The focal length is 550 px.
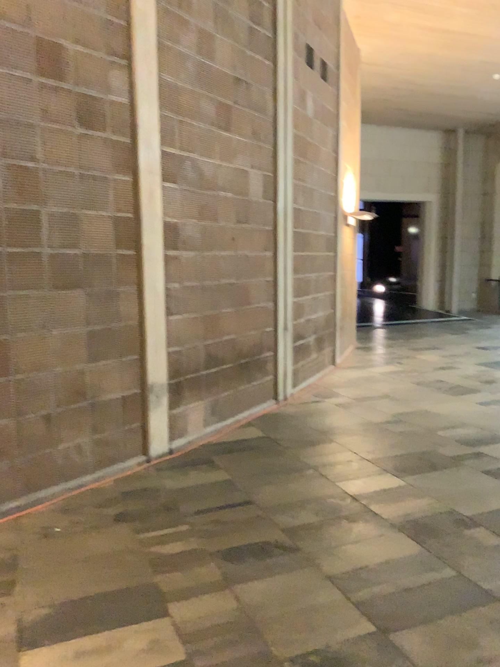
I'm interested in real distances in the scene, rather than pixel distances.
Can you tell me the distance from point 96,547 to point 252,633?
1069mm

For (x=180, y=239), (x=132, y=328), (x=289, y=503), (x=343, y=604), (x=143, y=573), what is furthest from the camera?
(x=180, y=239)

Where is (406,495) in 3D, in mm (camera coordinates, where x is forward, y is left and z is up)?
(3508, -981, -1033)

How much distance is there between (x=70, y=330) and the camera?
3592 millimetres

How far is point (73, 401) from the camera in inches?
144

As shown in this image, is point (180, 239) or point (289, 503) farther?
point (180, 239)

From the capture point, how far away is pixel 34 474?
3463mm

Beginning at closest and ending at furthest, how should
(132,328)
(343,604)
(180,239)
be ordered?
(343,604) → (132,328) → (180,239)

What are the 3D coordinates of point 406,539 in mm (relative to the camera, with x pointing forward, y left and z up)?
(2965, -829, -1110)

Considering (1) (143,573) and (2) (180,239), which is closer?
(1) (143,573)

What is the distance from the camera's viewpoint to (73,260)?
356 centimetres

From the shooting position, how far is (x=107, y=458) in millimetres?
3926

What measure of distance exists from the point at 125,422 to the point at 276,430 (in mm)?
1482

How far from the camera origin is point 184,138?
4328mm

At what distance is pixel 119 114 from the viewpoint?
377 centimetres

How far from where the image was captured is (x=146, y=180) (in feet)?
13.0

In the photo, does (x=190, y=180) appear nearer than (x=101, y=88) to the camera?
No

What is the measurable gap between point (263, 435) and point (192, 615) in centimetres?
249

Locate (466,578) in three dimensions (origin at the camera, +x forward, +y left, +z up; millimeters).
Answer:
(2607, -1011, -1159)

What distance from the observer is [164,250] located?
165 inches

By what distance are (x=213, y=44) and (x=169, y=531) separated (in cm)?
377

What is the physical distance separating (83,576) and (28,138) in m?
2.44

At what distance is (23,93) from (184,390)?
7.89ft
